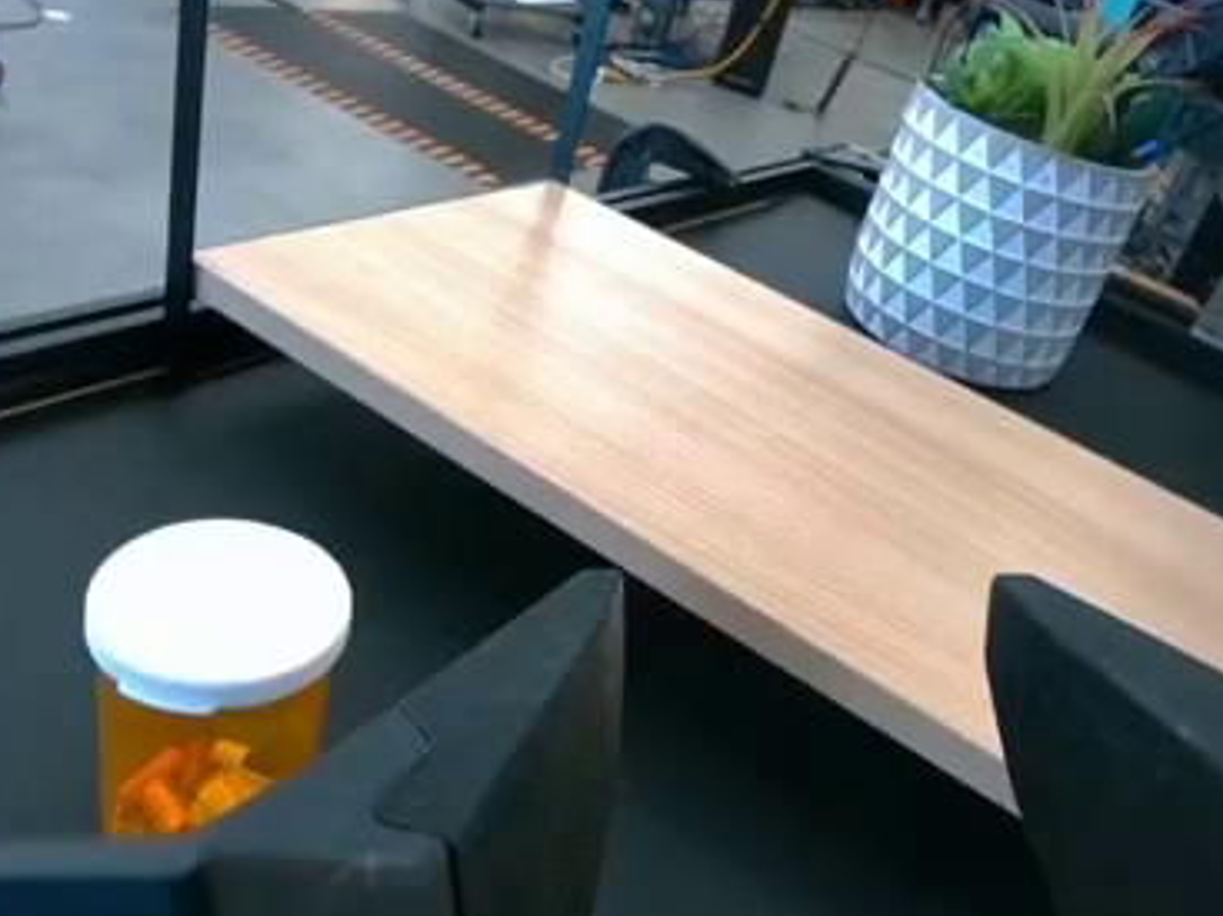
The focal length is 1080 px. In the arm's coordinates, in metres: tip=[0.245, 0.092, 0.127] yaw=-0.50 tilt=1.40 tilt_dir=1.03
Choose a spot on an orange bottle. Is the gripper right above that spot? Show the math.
Orange bottle: at (211, 677)
Spot straight below the gripper: below the image
Offset right in the image ≈ -0.076 m
Offset up in the image ≈ 0.048 m
Image right, in the arm's axes = (cos(yaw), sin(yaw)) = (cos(-0.50), sin(-0.50)) = (0.878, -0.479)
Image up, in the arm's axes = (-sin(yaw), cos(yaw)) = (0.479, 0.878)
Move = offset right × image right + offset up × image up = -0.076 × (0.878, -0.479) + 0.048 × (0.479, 0.878) = (-0.044, 0.079) m
Target = tip + move = (0.245, 0.092) + (-0.044, 0.079) = (0.201, 0.171) m
Distance to move = √((-0.044)² + 0.079²) = 0.090 m
Lined up (within 0.02 m)? 0.090 ≥ 0.02, so no
